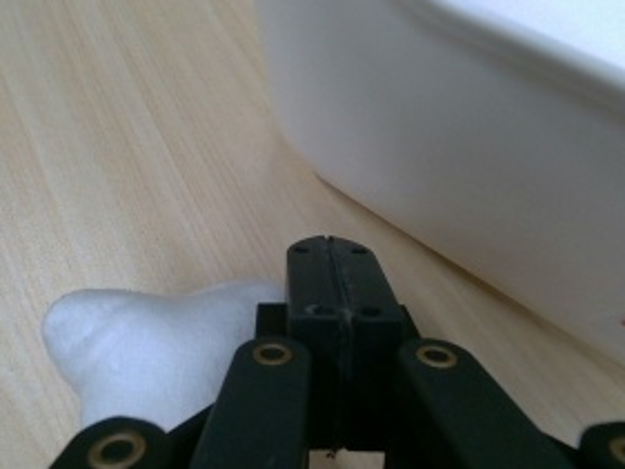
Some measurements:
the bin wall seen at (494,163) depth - 8.9 centimeters
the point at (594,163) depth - 7.5 centimeters
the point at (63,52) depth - 17.8 centimeters
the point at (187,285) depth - 14.3 centimeters
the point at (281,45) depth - 10.5 centimeters
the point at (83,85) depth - 17.2 centimeters
